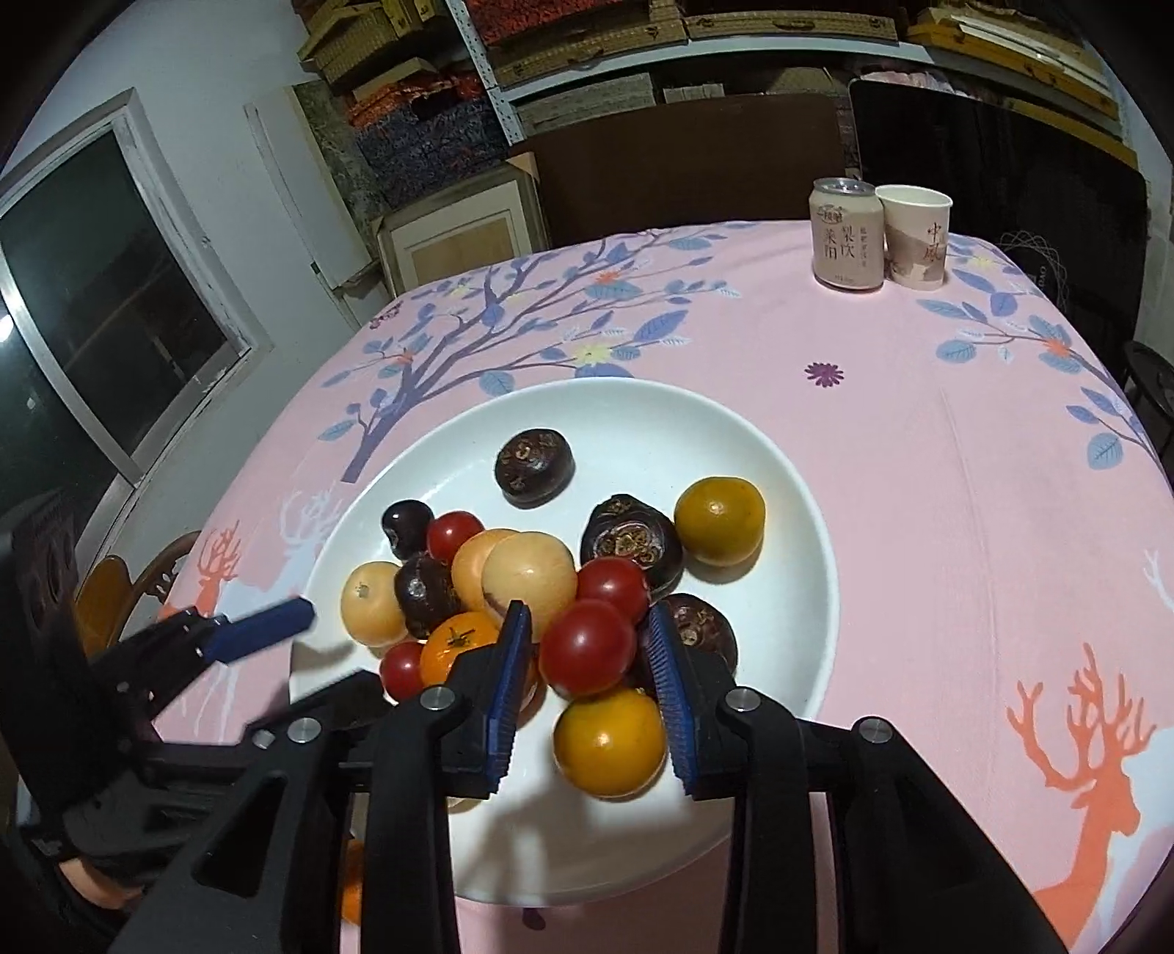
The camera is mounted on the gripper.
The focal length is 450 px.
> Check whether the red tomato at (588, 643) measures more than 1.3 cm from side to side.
yes
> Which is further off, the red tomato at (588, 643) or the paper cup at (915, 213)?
the paper cup
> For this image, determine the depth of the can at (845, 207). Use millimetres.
approximately 252 mm
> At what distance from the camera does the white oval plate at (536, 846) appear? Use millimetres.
approximately 131 mm
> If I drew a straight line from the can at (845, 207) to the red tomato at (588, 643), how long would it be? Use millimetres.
approximately 355 mm
